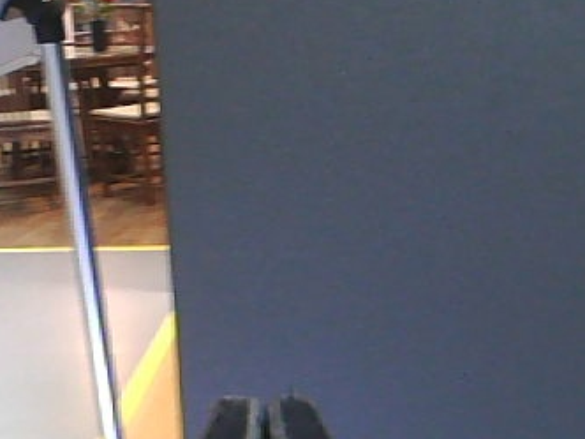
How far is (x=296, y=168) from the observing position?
1.795 ft

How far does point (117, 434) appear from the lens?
3.274 ft

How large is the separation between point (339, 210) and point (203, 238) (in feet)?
0.296

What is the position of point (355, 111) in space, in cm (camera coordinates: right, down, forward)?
(3.8, -6.6, 53.4)

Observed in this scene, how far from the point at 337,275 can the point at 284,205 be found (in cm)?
5.8

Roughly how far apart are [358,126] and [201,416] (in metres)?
0.228

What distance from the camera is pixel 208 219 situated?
561 millimetres

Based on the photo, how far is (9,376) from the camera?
2.487 metres

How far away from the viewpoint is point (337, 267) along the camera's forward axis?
56.3 cm

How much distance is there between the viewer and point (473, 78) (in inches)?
20.59

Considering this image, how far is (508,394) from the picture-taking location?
577 millimetres

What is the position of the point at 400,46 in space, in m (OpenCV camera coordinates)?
(0.064, -0.102, 0.521)

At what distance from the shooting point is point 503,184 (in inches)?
21.24

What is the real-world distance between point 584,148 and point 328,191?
155 mm

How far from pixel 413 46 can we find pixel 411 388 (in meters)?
0.224

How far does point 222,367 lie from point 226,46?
21.4 centimetres

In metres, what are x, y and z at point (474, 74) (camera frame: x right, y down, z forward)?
(0.108, -0.085, 0.523)

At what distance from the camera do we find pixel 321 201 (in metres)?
0.552
